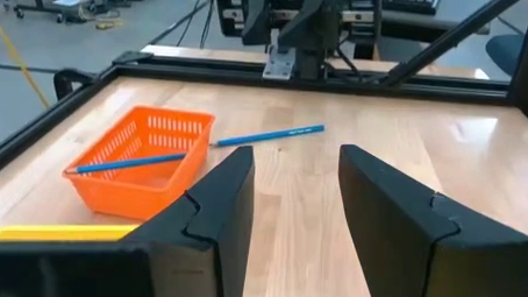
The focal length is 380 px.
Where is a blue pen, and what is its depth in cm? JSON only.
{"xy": [311, 129], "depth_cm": 55.3}
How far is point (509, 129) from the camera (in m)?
0.566
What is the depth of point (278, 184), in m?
0.449
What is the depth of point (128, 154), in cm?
47.7
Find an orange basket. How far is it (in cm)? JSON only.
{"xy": [132, 192], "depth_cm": 36.3}
